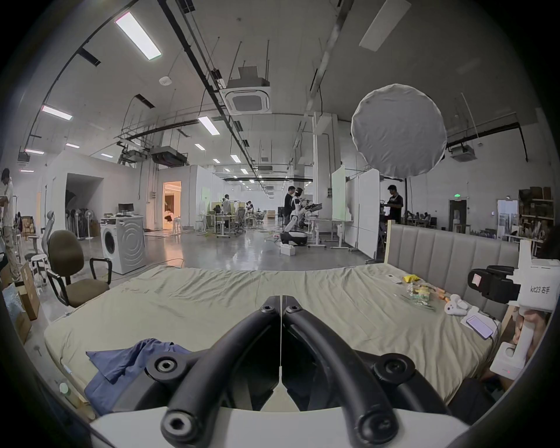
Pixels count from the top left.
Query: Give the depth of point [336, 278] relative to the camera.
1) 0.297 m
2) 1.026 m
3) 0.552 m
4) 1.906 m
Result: 2)
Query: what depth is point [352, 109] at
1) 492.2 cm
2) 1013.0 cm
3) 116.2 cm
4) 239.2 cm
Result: 1)
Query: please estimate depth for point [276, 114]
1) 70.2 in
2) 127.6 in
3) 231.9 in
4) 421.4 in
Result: 3)
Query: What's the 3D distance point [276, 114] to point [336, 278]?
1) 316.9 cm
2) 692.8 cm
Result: 2)
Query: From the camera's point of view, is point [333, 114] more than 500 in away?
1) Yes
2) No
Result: 2)
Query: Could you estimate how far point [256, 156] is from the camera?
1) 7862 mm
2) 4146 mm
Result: 1)
